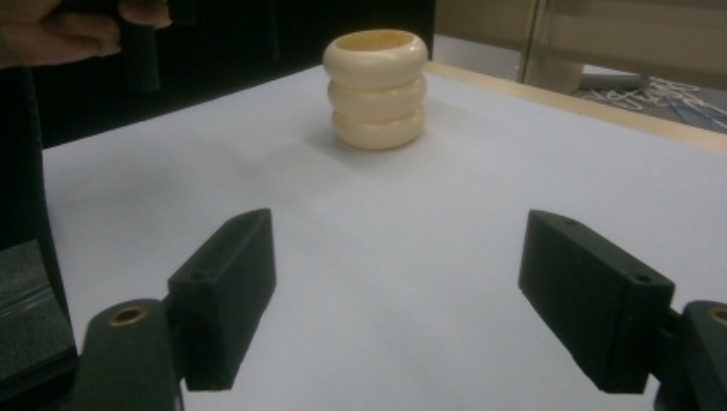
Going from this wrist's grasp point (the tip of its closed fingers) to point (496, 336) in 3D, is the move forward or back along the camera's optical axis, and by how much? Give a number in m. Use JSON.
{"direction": "forward", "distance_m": 0.102}

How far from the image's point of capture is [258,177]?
36.7 cm

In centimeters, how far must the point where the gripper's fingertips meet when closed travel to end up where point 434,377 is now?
12.5

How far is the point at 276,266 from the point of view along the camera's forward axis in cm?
27.2

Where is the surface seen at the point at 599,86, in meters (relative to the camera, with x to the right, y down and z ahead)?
(1.302, -0.656, 2.040)

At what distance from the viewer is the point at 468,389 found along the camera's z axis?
7.56 inches

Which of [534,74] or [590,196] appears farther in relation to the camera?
[534,74]

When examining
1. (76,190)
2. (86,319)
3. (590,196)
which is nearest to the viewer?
(86,319)

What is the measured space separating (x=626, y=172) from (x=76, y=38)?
0.450 meters

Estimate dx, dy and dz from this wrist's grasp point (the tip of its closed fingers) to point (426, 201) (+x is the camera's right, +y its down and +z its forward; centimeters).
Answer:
(4.5, -1.0, 20.6)

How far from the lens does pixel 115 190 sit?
366 mm

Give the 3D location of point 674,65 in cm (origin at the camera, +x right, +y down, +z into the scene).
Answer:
(108.6, -48.7, 129.0)

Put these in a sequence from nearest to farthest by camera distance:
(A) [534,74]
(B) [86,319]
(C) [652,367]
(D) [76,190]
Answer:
1. (C) [652,367]
2. (B) [86,319]
3. (D) [76,190]
4. (A) [534,74]

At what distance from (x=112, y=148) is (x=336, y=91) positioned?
28.4 cm

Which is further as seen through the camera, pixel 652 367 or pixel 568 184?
pixel 568 184

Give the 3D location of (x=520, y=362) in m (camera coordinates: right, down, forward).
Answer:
(0.085, 0.085, 0.201)

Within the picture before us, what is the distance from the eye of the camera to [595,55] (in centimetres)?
145.5

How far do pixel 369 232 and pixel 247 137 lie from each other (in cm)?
22.2

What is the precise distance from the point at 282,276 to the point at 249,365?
2.61 inches

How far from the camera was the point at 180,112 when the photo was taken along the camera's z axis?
1.663ft

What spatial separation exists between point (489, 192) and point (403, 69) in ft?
0.446

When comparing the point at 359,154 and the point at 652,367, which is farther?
the point at 359,154

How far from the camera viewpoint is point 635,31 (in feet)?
4.332

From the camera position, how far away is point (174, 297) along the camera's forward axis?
0.224 ft

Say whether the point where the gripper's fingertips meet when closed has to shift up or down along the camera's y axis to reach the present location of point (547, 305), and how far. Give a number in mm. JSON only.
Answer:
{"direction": "down", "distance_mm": 19}

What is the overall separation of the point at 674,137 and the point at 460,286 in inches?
13.43

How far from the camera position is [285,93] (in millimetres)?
537
